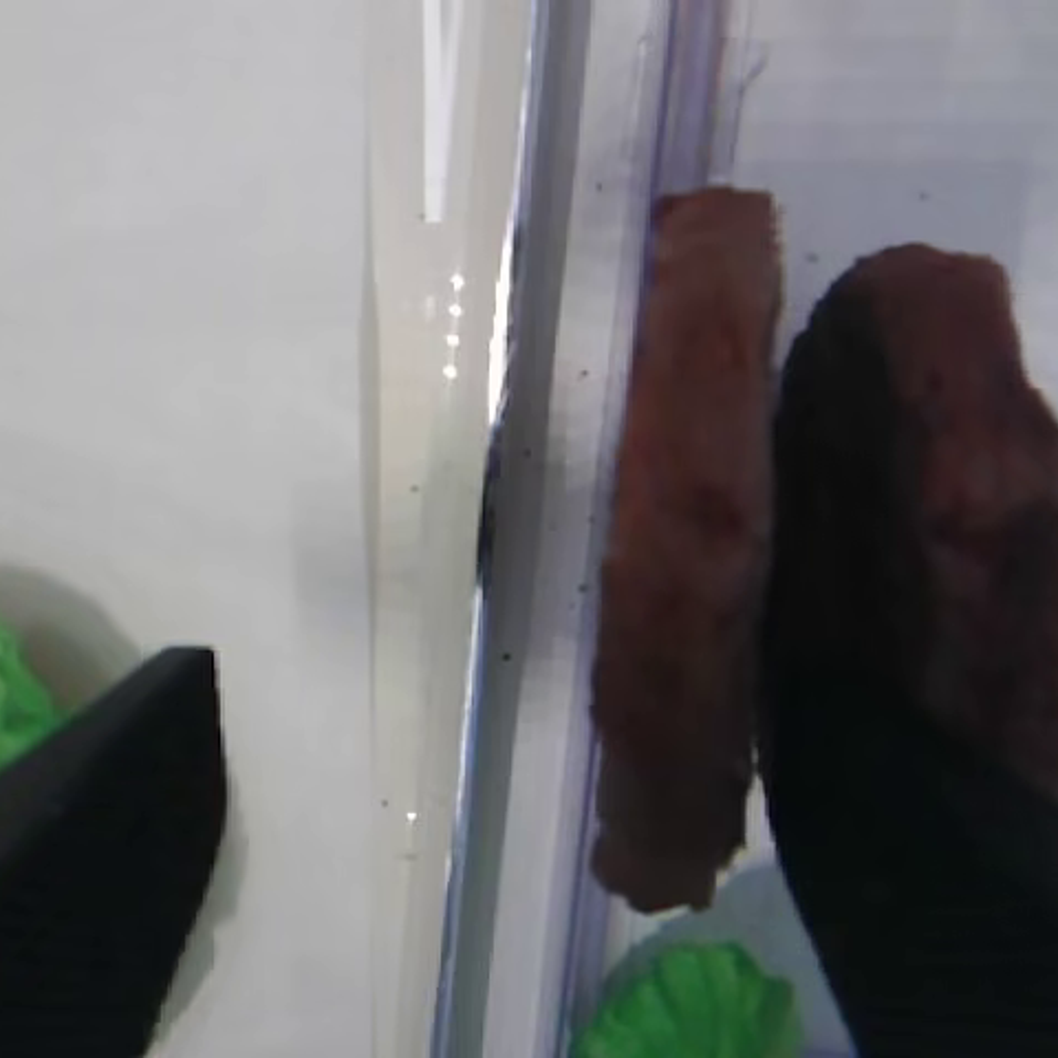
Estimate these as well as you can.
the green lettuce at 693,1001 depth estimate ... 19.7 cm
